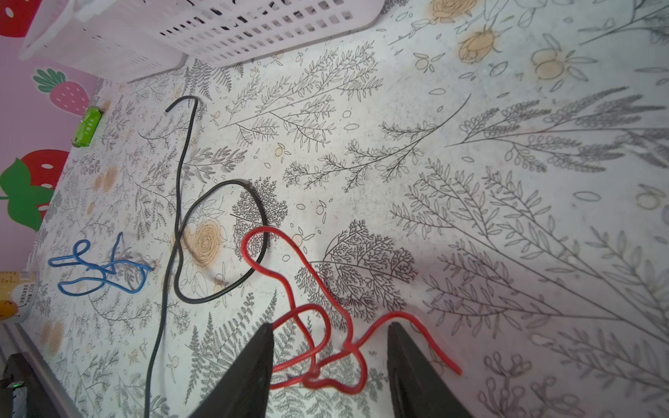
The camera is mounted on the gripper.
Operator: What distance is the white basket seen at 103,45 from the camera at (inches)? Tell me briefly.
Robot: 10.5 inches.
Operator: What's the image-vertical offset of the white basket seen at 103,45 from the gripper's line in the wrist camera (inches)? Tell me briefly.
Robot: Roughly 4.6 inches up.
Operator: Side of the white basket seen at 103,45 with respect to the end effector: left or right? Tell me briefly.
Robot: That's left.
